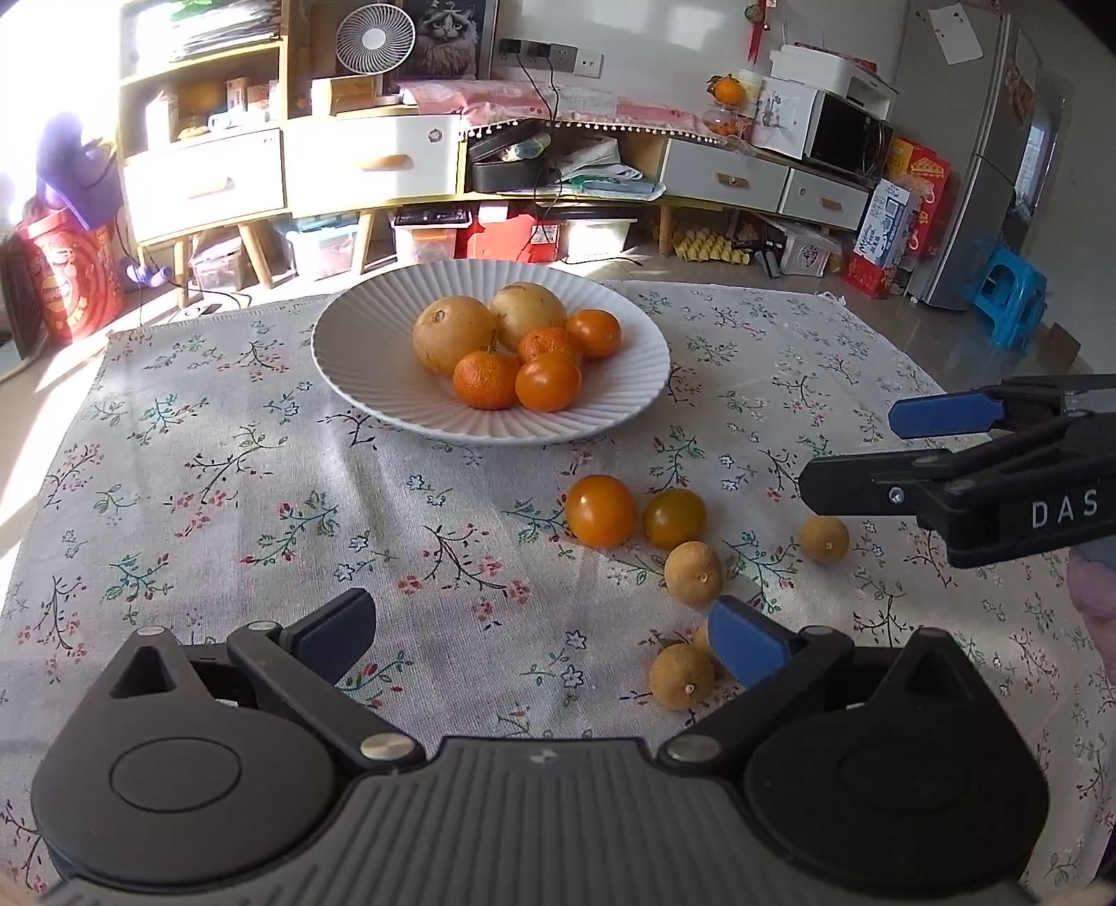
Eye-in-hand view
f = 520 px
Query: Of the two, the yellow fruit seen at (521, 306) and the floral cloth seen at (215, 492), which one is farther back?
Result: That's the yellow fruit.
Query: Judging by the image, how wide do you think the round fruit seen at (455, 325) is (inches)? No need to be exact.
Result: It's about 2 inches across.
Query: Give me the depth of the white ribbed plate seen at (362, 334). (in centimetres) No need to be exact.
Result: 29 centimetres from the camera.
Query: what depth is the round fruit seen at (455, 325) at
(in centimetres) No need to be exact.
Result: Close to 27 centimetres.
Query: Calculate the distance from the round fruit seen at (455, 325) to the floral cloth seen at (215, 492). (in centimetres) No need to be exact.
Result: 15 centimetres
